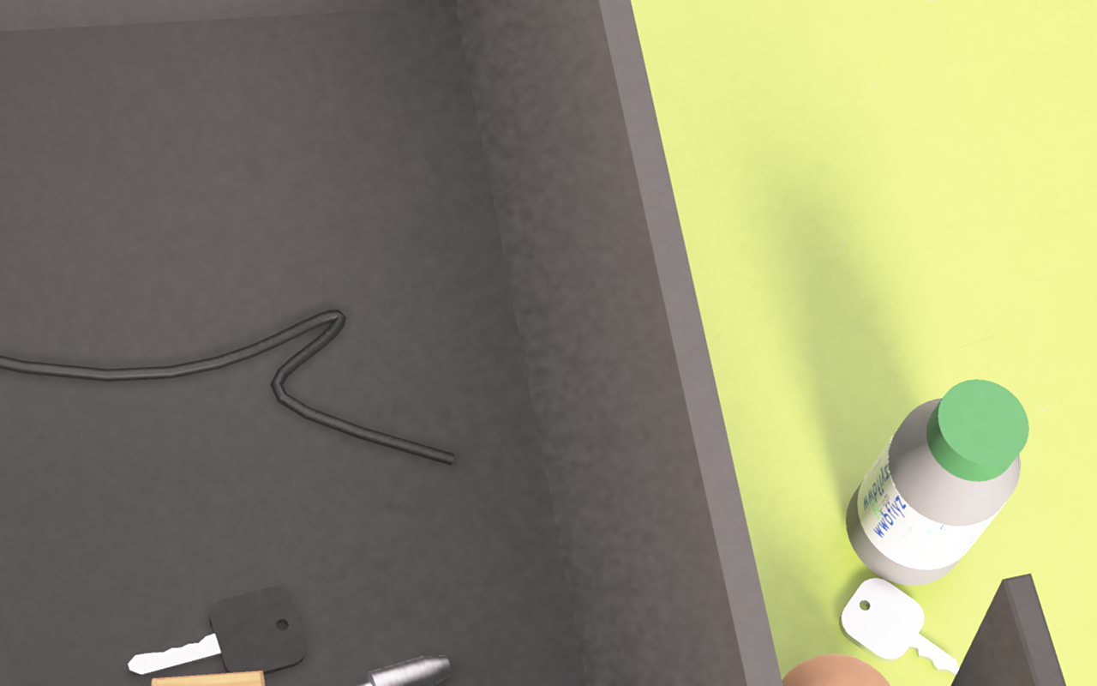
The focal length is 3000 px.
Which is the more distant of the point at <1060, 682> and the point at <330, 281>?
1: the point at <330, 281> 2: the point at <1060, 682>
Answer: 1
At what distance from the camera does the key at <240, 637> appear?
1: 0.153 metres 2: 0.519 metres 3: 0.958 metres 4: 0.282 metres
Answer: 3
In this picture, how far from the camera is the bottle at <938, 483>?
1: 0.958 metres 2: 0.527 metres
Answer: 1
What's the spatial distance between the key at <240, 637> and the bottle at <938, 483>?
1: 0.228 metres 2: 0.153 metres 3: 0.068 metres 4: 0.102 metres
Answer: 1
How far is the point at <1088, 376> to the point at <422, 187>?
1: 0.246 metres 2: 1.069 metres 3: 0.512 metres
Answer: 1
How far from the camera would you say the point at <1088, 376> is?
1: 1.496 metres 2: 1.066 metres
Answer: 2
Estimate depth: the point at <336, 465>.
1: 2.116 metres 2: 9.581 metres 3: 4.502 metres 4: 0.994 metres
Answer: 4
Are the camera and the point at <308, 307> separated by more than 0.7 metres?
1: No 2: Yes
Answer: 2
